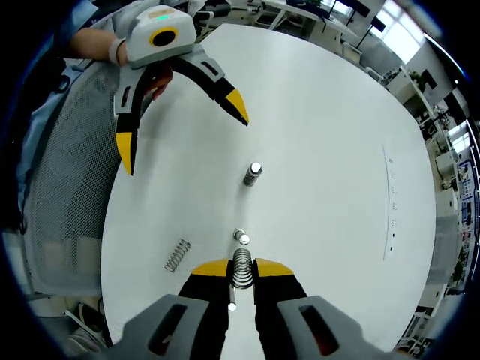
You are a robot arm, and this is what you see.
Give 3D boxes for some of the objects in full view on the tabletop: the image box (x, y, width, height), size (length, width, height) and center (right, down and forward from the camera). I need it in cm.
- metal cylinder: [243, 163, 19, 24], [1.6, 1.5, 5.9], [1.5, -0.4, 20.6] cm
- metal cylinder: [233, 229, 17, 16], [1.5, 1.4, 5.9], [0.1, 6.9, 18.5] cm

